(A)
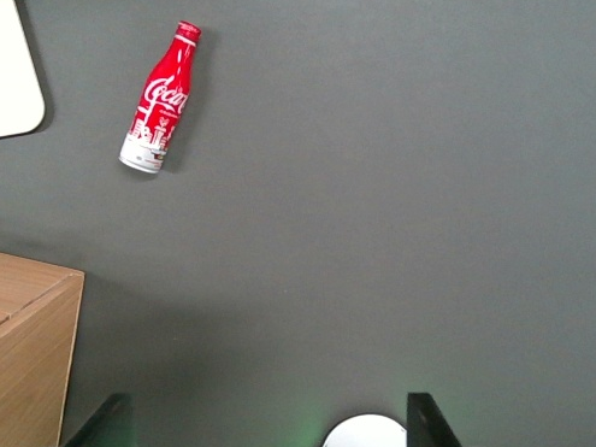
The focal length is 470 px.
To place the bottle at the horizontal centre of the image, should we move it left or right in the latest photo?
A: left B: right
B

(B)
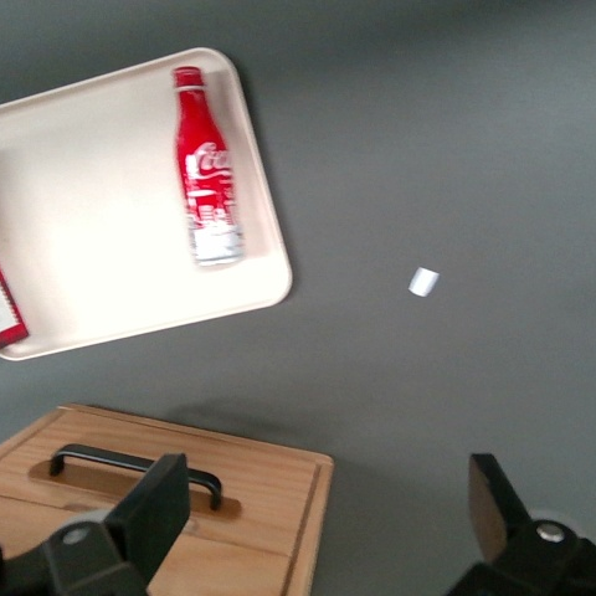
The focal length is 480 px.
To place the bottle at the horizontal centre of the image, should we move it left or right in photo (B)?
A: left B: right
B

